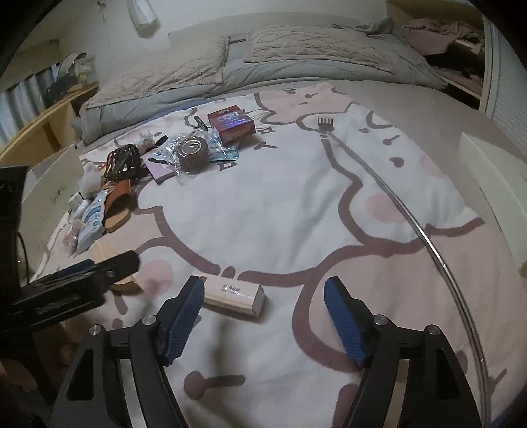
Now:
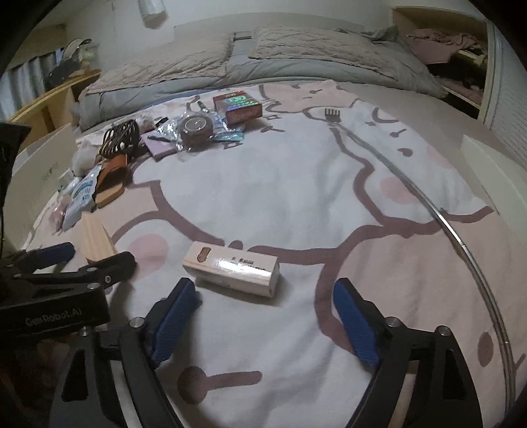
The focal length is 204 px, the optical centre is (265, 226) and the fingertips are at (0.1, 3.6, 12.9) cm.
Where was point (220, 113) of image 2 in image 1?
[215, 131]
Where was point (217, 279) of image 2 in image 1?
[212, 300]
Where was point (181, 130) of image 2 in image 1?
[179, 154]
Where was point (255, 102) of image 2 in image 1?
[247, 120]
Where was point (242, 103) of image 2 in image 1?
[234, 121]
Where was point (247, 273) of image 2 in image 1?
[237, 296]
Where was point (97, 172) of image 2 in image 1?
[104, 197]
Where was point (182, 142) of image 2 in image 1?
[180, 165]
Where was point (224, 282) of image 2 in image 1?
[218, 303]
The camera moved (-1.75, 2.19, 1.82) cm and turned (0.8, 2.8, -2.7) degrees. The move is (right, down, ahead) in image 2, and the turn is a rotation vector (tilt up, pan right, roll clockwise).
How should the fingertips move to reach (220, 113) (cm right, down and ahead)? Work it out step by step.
In image 1: (215, 131)
Lens distortion: too large to triangulate
Depth ≈ 26.4 cm
Right of the camera ≈ -6.7 cm
Down from the camera ≈ -16.8 cm
From the fingertips = (right, down, depth) - fingertips = (-6.7, -16.8, 26.4) - (0.1, 3.6, 12.9) = (-6.8, -20.4, 13.5) cm
Between the fingers? no
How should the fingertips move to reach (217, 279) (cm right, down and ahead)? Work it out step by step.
In image 1: (212, 300)
Lens distortion: too large to triangulate
Depth ≈ 11.0 cm
Right of the camera ≈ -2.7 cm
Down from the camera ≈ 3.0 cm
From the fingertips = (right, down, depth) - fingertips = (-2.7, 3.0, 11.0) - (0.1, 3.6, 12.9) = (-2.8, -0.6, -1.9) cm
Between the fingers? maybe
